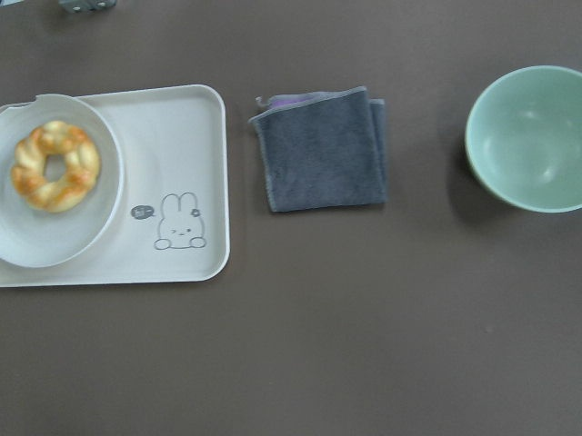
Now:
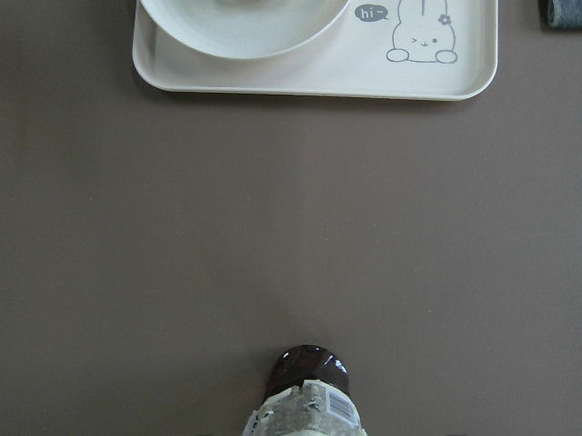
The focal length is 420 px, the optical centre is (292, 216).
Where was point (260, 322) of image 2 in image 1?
out of view
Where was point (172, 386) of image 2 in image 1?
out of view
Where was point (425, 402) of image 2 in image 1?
out of view
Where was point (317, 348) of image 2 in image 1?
out of view
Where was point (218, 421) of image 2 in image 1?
out of view
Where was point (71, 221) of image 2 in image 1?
out of view
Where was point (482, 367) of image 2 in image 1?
out of view
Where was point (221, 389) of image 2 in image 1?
out of view
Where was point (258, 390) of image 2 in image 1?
out of view
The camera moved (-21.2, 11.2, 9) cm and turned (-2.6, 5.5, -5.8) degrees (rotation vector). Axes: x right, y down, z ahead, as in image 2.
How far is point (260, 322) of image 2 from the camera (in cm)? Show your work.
Match in image 1: out of view, so can't triangulate
Estimated depth ≈ 34.7 cm
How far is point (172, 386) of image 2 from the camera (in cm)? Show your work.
Match in image 1: out of view, so can't triangulate
Estimated depth ≈ 34.5 cm
